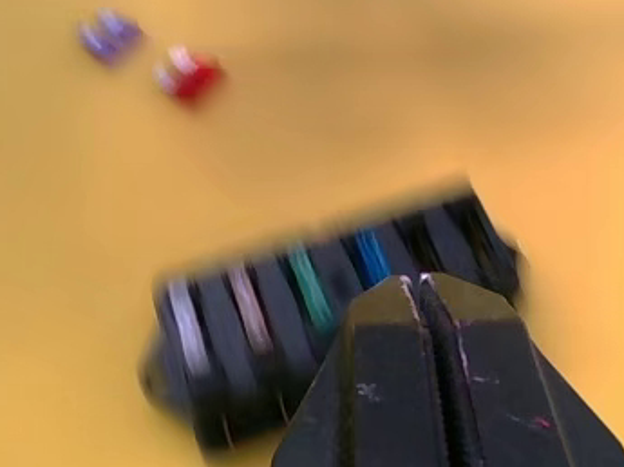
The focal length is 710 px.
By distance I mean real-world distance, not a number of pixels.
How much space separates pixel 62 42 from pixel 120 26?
0.02 meters

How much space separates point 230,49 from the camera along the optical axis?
24.6 cm

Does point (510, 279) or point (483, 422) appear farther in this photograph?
point (510, 279)

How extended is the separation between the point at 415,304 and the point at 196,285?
0.11 m

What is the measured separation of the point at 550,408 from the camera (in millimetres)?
66

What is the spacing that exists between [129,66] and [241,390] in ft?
0.43

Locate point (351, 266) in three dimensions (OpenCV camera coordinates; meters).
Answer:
(0.010, 0.008, 0.177)

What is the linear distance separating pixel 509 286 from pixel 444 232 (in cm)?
2.2

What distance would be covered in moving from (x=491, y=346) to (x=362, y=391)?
1.5 centimetres

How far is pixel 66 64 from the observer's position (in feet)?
0.80

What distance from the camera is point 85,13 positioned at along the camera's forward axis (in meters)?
0.25

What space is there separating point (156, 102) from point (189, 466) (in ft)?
0.38

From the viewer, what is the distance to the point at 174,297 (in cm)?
17.6

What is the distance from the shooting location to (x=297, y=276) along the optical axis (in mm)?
177

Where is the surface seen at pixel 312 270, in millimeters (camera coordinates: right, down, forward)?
(0, 9, 177)

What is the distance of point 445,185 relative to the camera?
0.22 m

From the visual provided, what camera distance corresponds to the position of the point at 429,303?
84mm

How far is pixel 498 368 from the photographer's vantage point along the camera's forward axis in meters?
0.07

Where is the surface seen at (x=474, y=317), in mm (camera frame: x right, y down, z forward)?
(18, 9, 77)
